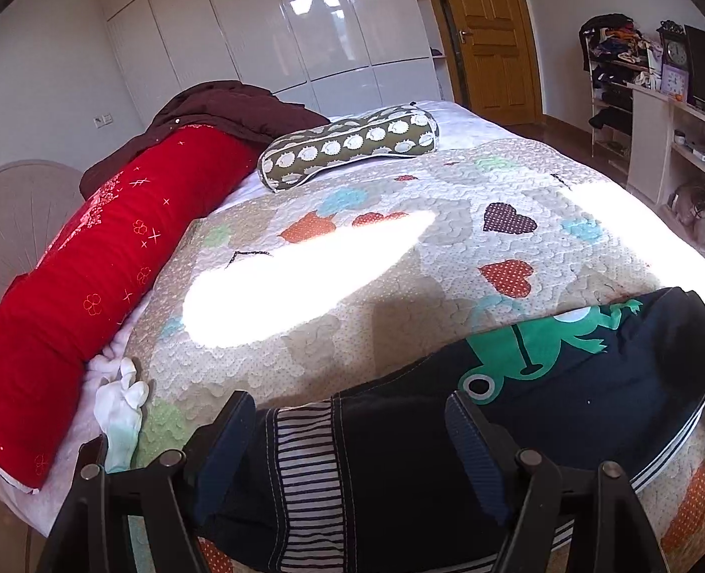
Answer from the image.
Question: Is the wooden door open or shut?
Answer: Shut

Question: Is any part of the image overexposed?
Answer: Yes, the sunlit patches on the bed

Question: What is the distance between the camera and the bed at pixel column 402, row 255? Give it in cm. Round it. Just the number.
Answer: 36

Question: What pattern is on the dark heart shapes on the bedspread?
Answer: Small light dots

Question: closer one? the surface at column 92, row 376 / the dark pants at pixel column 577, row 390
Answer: dark pants at pixel column 577, row 390

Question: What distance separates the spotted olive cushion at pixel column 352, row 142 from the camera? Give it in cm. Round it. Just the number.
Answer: 61

